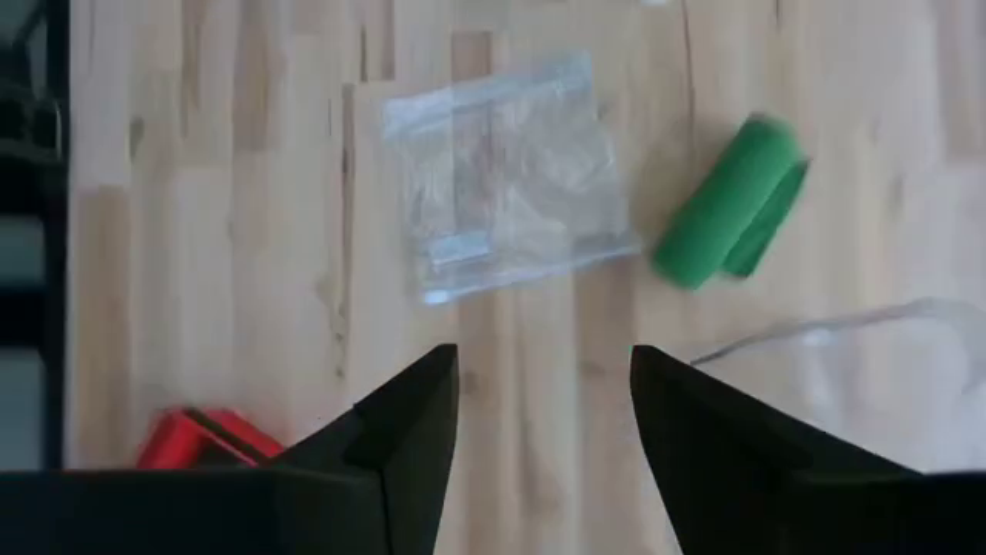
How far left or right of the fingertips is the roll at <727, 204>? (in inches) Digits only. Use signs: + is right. +5.5
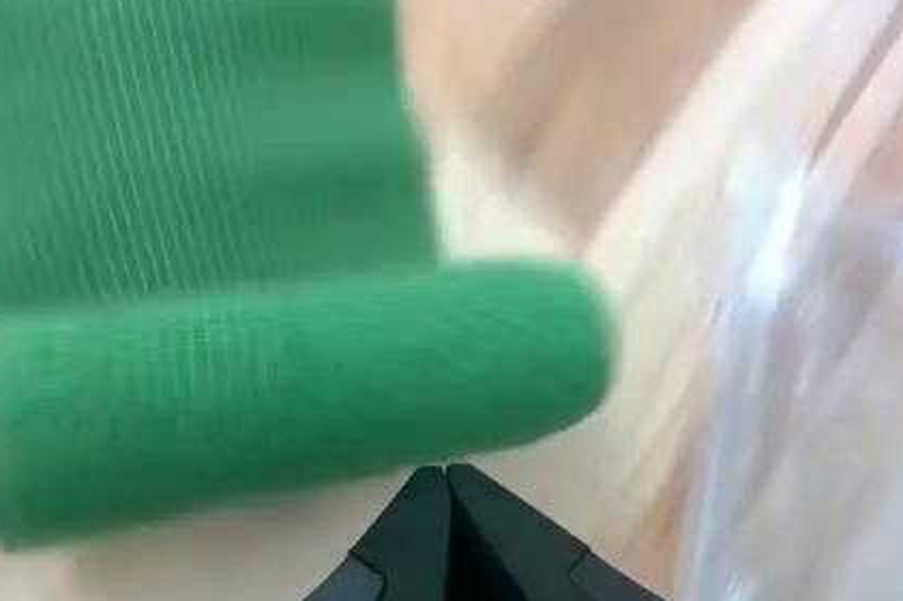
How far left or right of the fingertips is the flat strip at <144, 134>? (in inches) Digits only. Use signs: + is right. -2.3
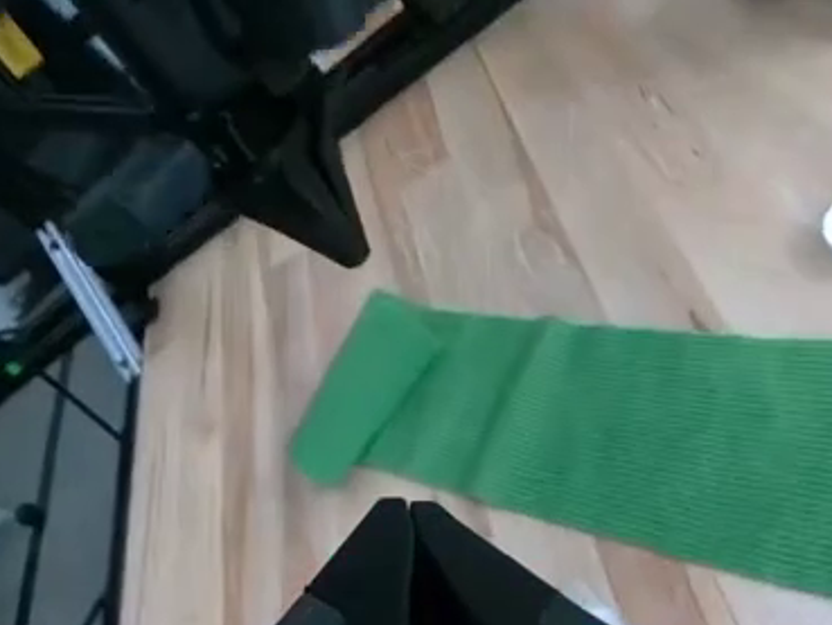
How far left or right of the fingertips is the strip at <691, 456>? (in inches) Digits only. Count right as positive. +5.3
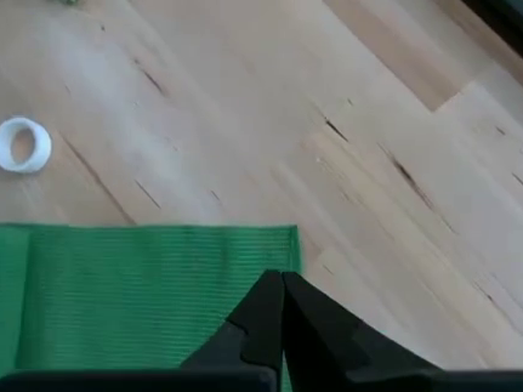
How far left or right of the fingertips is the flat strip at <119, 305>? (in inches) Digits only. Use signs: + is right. -3.4
